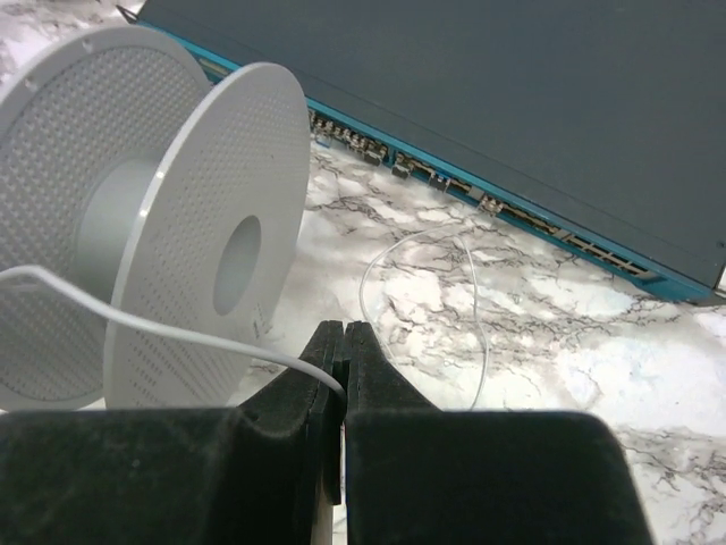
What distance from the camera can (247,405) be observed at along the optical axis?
80 millimetres

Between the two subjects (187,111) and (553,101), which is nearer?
(187,111)

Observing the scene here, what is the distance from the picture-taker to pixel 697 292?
11.37 inches

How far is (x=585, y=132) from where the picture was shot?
30.3 cm

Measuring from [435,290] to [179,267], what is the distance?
0.20 meters

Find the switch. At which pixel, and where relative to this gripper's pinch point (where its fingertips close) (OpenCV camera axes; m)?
(509,90), offset (0.107, -0.149, 0.160)

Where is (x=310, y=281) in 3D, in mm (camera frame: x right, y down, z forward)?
(-42, 5, 334)

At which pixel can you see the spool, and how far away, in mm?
[193, 204], 163 mm

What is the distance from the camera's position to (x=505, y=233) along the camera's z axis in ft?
1.11

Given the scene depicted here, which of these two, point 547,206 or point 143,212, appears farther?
point 547,206

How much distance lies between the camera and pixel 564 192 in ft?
0.97

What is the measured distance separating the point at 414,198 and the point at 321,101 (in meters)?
0.10

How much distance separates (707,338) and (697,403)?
0.05 m

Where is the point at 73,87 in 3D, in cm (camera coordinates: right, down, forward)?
(-11.3, -7.2, 16.9)

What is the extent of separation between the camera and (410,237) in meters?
0.34

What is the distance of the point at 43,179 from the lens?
169 mm

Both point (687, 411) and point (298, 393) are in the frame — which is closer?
point (298, 393)

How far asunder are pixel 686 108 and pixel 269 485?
0.37 m

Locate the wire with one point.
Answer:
[226, 344]

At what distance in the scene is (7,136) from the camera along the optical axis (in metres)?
0.15
